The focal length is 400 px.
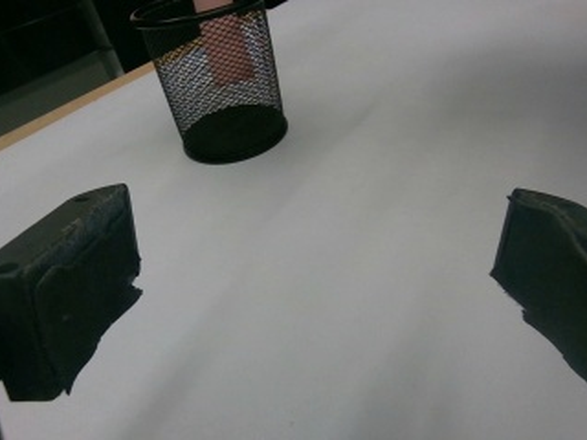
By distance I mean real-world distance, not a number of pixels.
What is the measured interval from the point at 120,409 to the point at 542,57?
409mm

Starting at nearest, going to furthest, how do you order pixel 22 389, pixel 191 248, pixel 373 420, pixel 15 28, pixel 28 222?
pixel 22 389
pixel 373 420
pixel 191 248
pixel 28 222
pixel 15 28

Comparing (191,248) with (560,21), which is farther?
(560,21)

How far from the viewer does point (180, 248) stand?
0.224 metres

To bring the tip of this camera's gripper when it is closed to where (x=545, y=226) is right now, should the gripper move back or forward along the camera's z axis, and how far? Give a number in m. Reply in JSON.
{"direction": "back", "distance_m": 0.036}

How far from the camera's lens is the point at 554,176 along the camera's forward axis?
0.223 meters

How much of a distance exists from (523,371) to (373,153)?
16.5 centimetres

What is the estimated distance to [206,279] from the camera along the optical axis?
202 millimetres

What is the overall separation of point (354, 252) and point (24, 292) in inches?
6.26

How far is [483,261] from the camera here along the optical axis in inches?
7.26

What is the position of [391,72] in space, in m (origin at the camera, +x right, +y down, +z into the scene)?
(0.091, -0.137, 0.370)

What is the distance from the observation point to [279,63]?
17.07 inches

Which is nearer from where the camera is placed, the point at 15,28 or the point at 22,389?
the point at 22,389

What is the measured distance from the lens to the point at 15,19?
1.479 metres

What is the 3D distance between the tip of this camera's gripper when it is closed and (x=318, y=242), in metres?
0.099

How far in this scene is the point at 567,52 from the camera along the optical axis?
0.351 m

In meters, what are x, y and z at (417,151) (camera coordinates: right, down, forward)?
(0.082, -0.045, 0.264)

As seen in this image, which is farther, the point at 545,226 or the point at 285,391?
the point at 285,391

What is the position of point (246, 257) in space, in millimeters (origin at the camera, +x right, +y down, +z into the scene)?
(-25, 20, 210)

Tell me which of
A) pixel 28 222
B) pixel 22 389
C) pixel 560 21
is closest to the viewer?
pixel 22 389

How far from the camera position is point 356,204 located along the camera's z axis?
231mm

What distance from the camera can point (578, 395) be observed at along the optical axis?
134 mm

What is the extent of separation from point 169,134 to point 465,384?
11.49 inches

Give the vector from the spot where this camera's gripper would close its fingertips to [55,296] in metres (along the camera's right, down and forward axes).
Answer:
(-0.048, 0.011, -0.045)

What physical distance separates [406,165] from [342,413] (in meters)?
0.162

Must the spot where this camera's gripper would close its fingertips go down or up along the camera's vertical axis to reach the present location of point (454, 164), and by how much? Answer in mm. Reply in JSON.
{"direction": "up", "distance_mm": 37}

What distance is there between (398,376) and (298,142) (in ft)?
0.627
